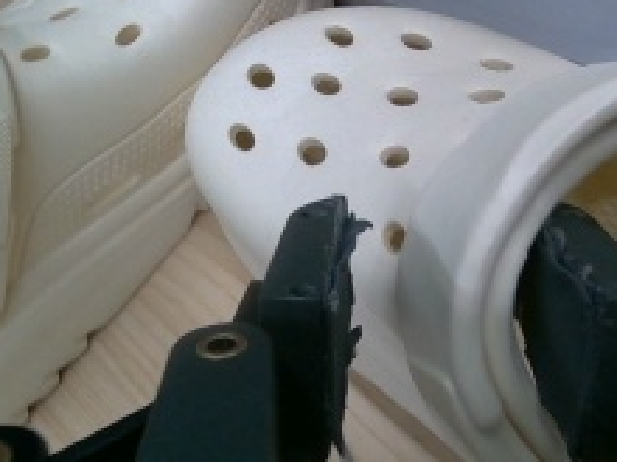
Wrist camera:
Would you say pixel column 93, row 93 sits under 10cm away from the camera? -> No.
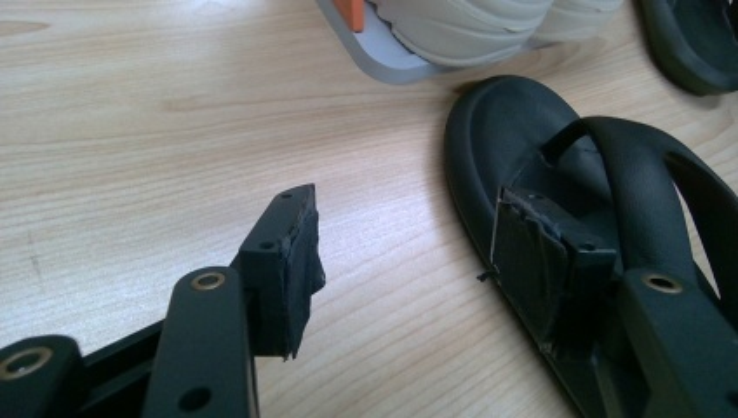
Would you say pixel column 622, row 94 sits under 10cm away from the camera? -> No.
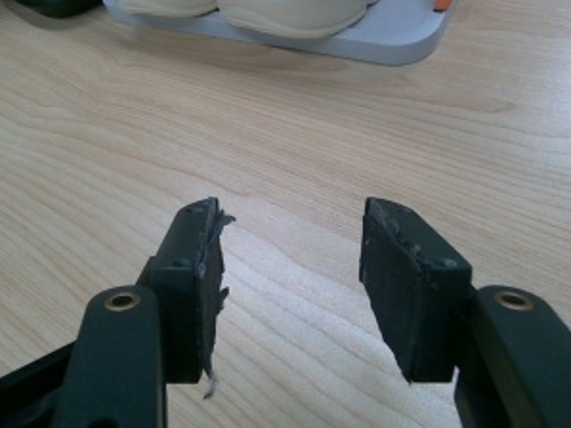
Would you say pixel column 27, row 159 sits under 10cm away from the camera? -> No.
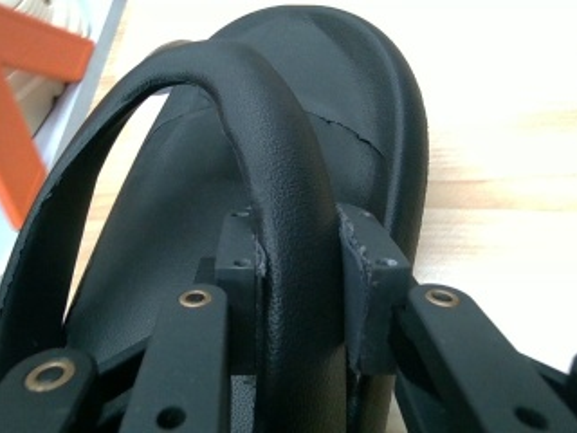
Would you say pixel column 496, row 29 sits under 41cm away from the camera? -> Yes.
